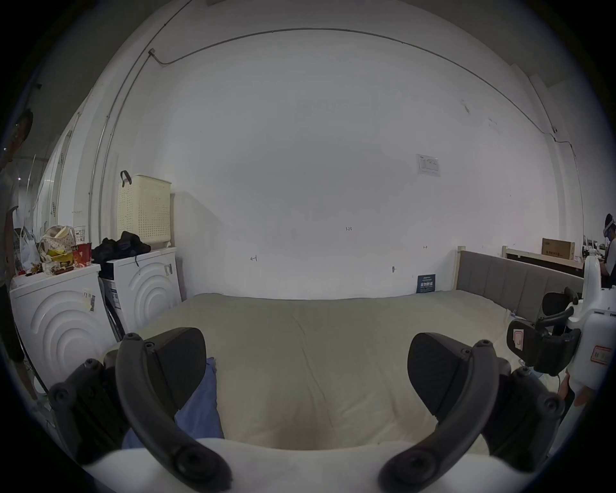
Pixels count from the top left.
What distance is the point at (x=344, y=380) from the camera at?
About 45.5 centimeters

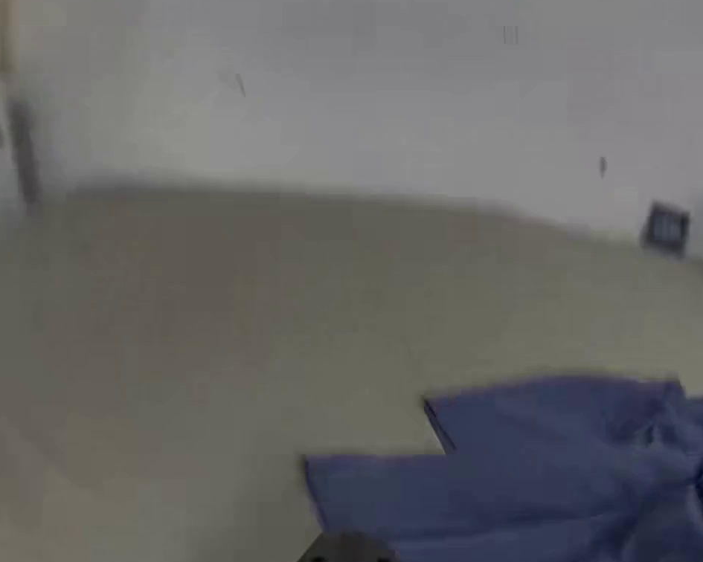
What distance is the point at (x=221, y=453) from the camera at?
About 28.8 centimeters

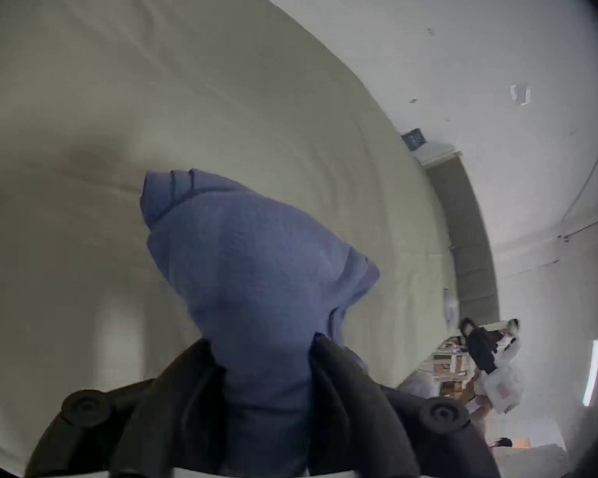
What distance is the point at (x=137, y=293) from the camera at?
About 10.5 centimeters

